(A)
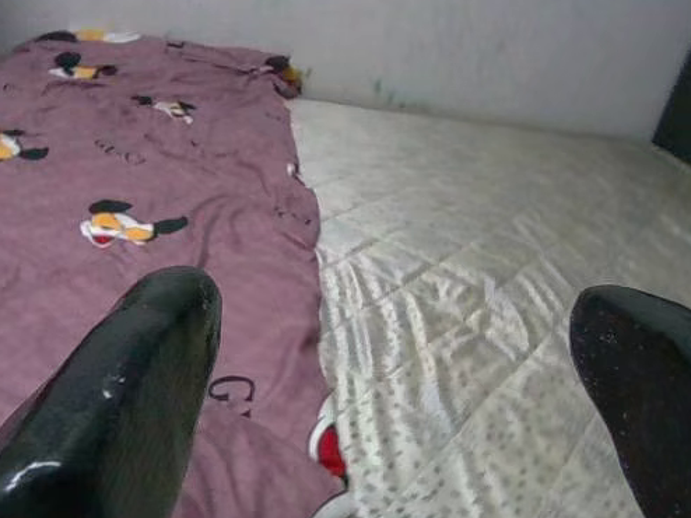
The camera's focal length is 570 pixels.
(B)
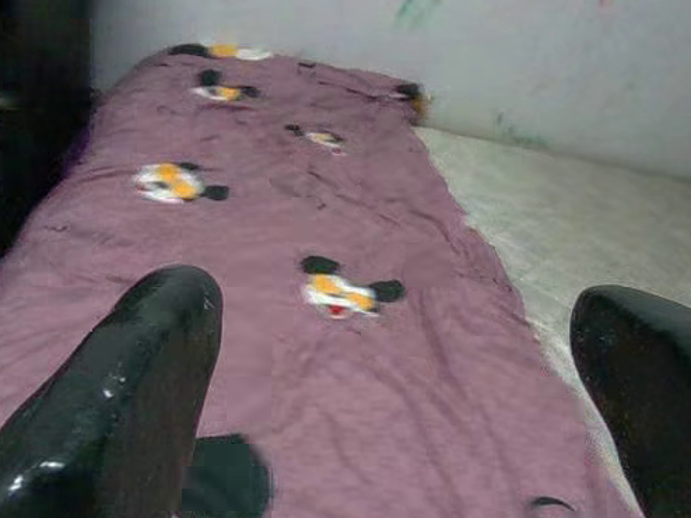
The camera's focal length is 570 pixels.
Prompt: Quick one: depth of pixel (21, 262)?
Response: around 65.5 cm

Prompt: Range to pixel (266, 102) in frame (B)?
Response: around 114.3 cm

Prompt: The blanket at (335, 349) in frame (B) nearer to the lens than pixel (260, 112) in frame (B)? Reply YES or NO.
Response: YES

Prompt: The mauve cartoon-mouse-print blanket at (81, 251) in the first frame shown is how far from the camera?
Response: around 69.7 cm

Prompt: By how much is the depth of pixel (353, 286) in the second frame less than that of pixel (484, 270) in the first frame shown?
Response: 12.0 cm

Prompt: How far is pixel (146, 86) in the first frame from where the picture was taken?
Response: around 119.8 cm

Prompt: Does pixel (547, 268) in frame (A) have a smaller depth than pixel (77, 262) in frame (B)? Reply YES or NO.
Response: NO

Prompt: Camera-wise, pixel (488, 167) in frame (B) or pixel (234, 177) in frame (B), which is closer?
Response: pixel (234, 177) in frame (B)

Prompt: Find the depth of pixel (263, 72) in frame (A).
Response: around 136.6 cm

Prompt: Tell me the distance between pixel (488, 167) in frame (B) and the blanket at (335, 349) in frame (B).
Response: around 80.4 cm

